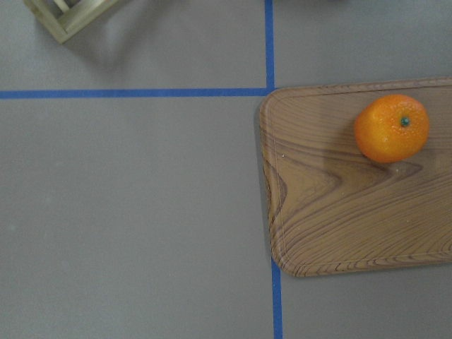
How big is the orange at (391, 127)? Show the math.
True size: about 6.9 cm
Endpoints: (381, 96), (402, 159)
Size in pixels = sqrt((402 - 381)^2 + (159 - 96)^2) = 66 px
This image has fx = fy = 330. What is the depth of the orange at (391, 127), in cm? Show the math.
Distance = focal length * true size / size in pixels = 330 * 6.9 / 66 = 34.5 cm
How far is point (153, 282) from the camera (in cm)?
37.3
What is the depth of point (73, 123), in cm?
39.1
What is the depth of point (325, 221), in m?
0.37
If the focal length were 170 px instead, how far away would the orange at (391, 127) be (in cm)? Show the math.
Distance = focal length * true size / size in pixels = 170 * 6.9 / 66 = 17.8 cm
